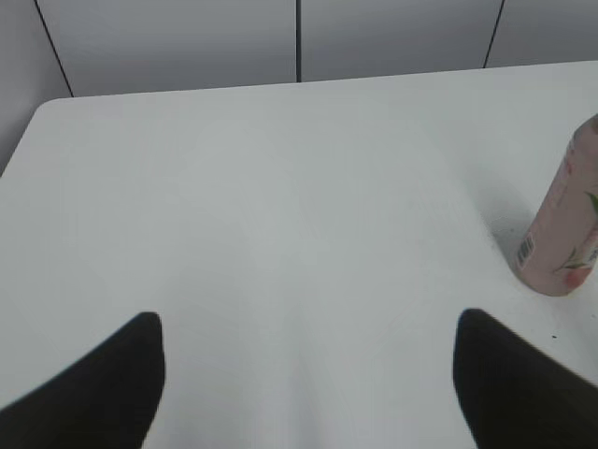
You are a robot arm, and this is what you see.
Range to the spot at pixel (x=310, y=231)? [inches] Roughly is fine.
19 in

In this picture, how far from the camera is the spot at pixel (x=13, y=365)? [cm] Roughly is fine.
38 cm

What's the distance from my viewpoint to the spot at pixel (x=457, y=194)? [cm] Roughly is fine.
52 cm

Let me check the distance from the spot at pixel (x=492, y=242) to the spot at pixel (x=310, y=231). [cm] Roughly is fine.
18 cm

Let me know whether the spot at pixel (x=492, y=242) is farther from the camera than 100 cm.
no

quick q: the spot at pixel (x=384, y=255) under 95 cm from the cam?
yes

